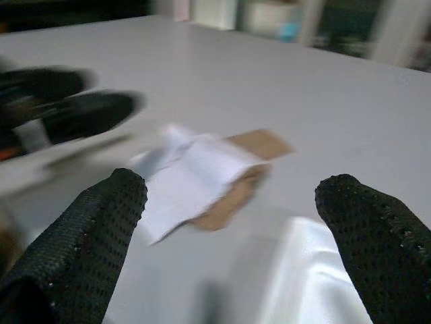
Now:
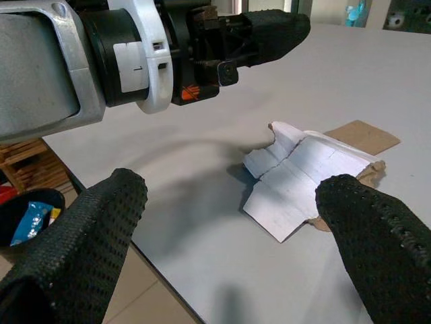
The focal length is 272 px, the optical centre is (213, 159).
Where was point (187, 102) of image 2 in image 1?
moved
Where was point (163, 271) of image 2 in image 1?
hidden
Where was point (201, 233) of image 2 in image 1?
hidden
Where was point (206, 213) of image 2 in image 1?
hidden
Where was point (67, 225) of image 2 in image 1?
on the gripper
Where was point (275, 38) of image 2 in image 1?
moved
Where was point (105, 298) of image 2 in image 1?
on the gripper
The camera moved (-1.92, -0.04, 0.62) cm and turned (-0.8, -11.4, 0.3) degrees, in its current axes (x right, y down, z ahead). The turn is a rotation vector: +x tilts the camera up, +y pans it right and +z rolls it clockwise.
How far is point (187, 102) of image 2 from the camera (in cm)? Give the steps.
In image 1: it moved, so can't triangulate
Estimated depth ≈ 16.7 cm
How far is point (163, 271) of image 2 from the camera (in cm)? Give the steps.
In image 1: hidden, so can't triangulate
Estimated depth ≈ 18.6 cm
